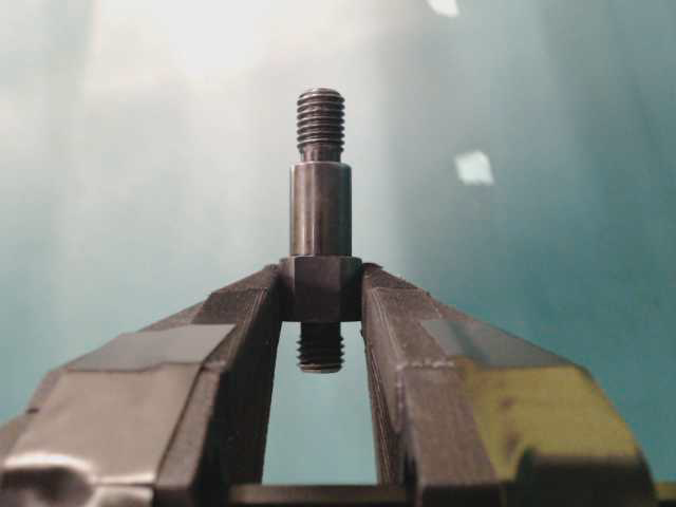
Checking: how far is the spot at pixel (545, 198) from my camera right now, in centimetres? 26.4 cm
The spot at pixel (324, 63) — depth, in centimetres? 31.3 cm
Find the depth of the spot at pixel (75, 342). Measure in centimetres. 28.5 cm
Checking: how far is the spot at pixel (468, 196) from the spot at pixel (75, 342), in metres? 0.172 m
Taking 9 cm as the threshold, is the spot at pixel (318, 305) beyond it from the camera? Yes
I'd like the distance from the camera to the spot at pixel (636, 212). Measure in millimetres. 254 mm
